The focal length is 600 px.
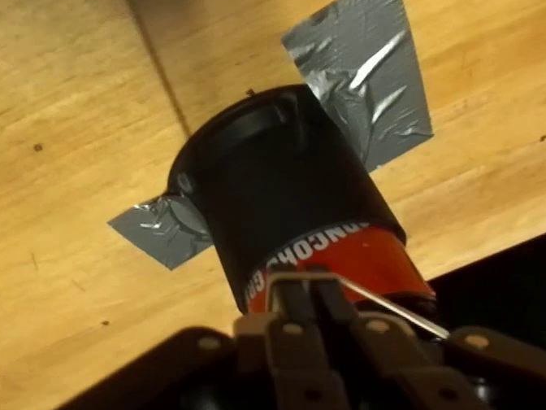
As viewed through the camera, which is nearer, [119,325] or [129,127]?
[129,127]

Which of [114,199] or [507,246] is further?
[507,246]

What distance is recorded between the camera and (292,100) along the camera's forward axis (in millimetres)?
269

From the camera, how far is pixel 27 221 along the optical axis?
275 mm

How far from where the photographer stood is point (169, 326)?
16.54 inches

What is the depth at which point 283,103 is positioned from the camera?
26.7 cm

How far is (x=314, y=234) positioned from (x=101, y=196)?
0.109 metres

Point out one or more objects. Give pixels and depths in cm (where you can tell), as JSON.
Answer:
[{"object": "jar", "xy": [288, 165], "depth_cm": 25.6}, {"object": "thin pale rubber band", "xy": [391, 306]}]

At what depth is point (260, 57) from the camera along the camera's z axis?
25.0cm

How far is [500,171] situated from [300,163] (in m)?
0.206

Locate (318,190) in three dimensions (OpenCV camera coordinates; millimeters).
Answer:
(18, -6, 251)

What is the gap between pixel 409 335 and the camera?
0.132m

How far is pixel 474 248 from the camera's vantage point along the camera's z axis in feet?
1.659

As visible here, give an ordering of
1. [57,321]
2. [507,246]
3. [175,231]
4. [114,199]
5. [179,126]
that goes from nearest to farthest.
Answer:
[179,126] < [114,199] < [175,231] < [57,321] < [507,246]

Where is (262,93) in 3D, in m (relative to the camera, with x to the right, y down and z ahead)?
(-0.005, -0.049, 0.267)

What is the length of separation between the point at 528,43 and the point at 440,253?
21.0 centimetres

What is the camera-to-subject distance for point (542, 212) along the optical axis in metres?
0.494

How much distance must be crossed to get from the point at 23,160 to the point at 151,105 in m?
0.060
